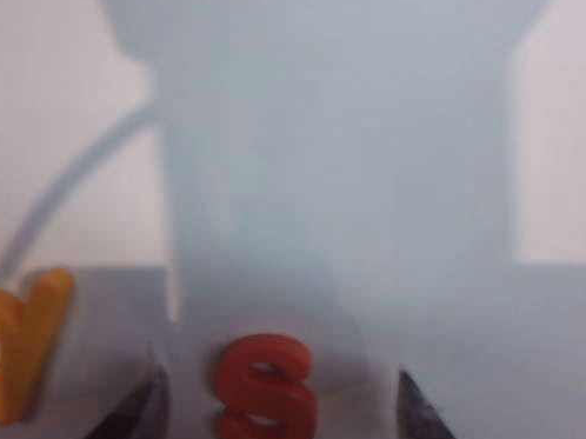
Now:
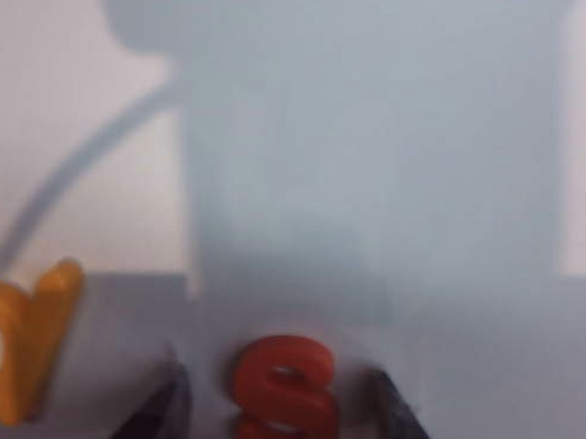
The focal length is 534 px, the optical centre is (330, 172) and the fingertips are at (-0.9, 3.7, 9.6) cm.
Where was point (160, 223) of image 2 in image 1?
[145, 231]
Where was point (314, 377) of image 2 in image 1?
[293, 371]
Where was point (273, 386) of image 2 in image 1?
[254, 381]
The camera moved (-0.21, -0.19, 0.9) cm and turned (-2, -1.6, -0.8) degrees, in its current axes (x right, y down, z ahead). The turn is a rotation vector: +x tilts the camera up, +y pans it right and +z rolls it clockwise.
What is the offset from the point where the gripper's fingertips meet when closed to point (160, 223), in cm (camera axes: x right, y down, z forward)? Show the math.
Same point in image 1: (145, 231)
Lens distortion: small
Without the rotation = (145, 231) rotated by (2, 1.6, 0.8) degrees = (161, 209)
Parallax in y = 209 - 223 = -14 px
Pixels from centre = 209 - 172 = 37 px
Depth = (focal length · move down - pixels from centre · move ahead) / parallax = (534 · (-0.19) - 37 · 0.9) / (-14) = (-101.46 - 33.3) / (-14) = -134.76 / (-14) = 9.6 cm
Right of the camera = (x - centre x) · depth / focal length = (160 - 330) · 9.6 / 534 = -3.1 cm
Down from the camera = (y - centre y) · depth / focal length = (223 - 172) · 9.6 / 534 = 0.9 cm
From the fingertips = (right, down, depth) - fingertips = (-3.1, 0.9, 9.6) - (-0.9, 3.7, 9.6) = (-2.2, -2.8, 0.0) cm
If I closed now, would that point be between the fingertips? no
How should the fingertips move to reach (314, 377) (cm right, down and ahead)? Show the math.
Same point in image 1: (293, 371)
Lens distortion: small
Without the rotation = (293, 371) rotated by (2, 1.6, 0.8) degrees = (306, 349)
Parallax in y = 349 - 377 = -28 px
Pixels from centre = 349 - 172 = 177 px
Depth = (focal length · move down - pixels from centre · move ahead) / parallax = (534 · (-0.19) - 177 · 0.9) / (-28) = (-101.46 - 159.3) / (-28) = -260.76 / (-28) = 9.3 cm
Right of the camera = (x - centre x) · depth / focal length = (314 - 330) · 9.3 / 534 = -0.3 cm
Down from the camera = (y - centre y) · depth / focal length = (377 - 172) · 9.3 / 534 = 3.6 cm
From the fingertips = (right, down, depth) - fingertips = (-0.3, 3.6, 9.3) - (-0.9, 3.7, 9.6) = (0.6, -0.1, -0.3) cm
If I closed now, would that point be between the fingertips? yes
